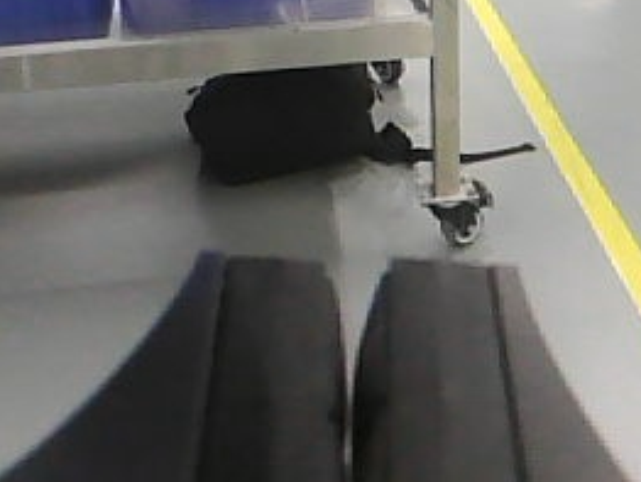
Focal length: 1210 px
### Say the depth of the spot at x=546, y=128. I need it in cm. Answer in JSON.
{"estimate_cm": 228.5}

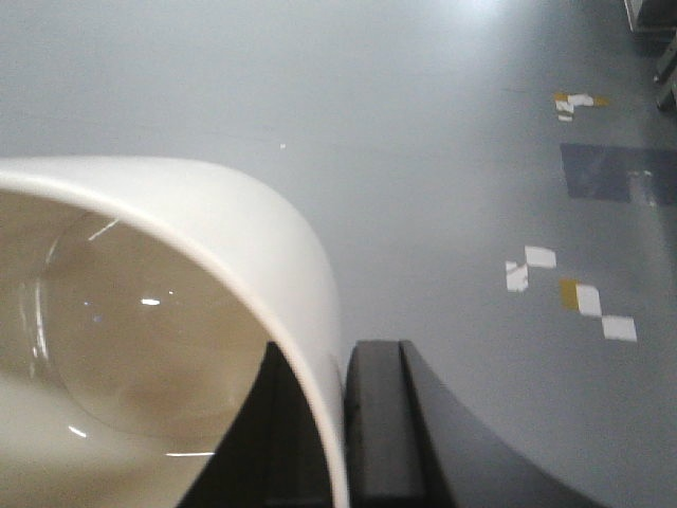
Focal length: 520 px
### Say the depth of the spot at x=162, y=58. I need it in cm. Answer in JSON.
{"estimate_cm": 175.6}

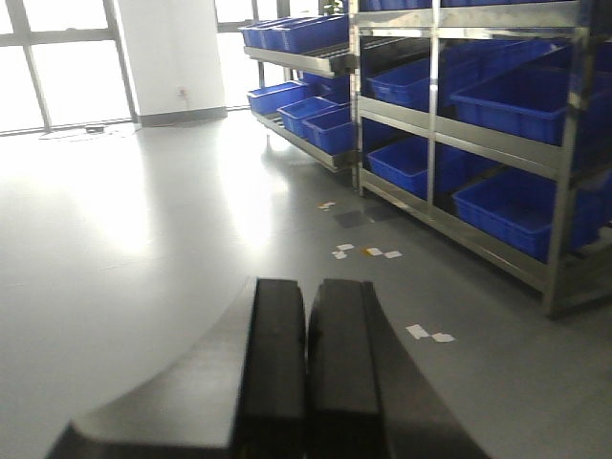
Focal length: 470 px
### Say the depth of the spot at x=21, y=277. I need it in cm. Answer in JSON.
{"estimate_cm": 205.8}

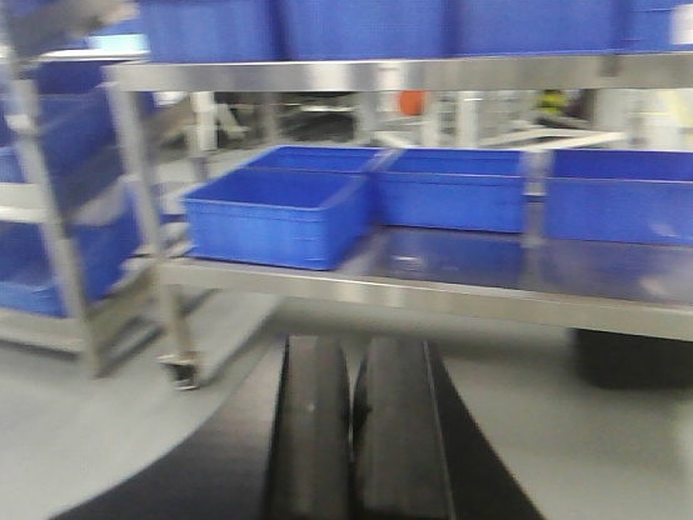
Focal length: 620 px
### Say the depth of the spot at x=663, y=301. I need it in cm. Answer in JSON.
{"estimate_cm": 119.1}

